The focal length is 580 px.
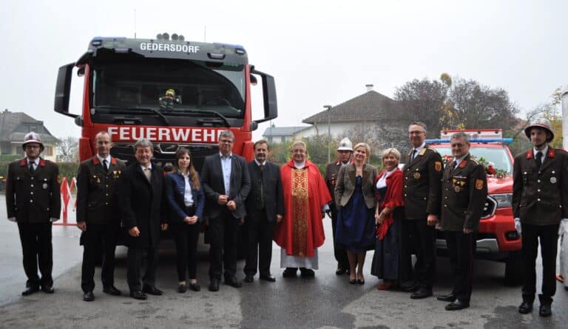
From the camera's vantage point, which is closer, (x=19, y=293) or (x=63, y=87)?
(x=19, y=293)

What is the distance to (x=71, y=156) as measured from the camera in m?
58.2

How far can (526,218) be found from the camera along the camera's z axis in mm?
5848

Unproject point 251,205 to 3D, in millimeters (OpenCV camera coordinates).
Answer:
(-410, 523, 7410)

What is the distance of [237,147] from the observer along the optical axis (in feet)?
26.3

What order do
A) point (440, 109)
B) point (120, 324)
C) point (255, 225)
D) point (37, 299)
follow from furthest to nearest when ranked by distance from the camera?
point (440, 109), point (255, 225), point (37, 299), point (120, 324)

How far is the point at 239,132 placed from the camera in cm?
803

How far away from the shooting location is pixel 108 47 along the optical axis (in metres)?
7.96

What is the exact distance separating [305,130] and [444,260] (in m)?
54.9

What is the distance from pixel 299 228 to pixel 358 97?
53.3 metres

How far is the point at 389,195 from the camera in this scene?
6.96 m

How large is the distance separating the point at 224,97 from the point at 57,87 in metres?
2.34

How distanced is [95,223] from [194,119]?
2084 millimetres

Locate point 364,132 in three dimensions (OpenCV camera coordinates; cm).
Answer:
(600, -238, 4312)

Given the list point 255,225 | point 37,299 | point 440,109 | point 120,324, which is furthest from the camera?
point 440,109

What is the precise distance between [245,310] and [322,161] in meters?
33.4

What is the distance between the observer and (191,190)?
692 centimetres

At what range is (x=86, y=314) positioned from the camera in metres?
5.71

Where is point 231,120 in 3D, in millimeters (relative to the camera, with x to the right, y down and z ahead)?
(-719, -607, 8023)

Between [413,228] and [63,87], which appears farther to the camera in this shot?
[63,87]

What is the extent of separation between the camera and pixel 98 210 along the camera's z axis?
6414mm

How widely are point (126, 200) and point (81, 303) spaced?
1173 mm

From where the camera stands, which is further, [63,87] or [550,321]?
[63,87]
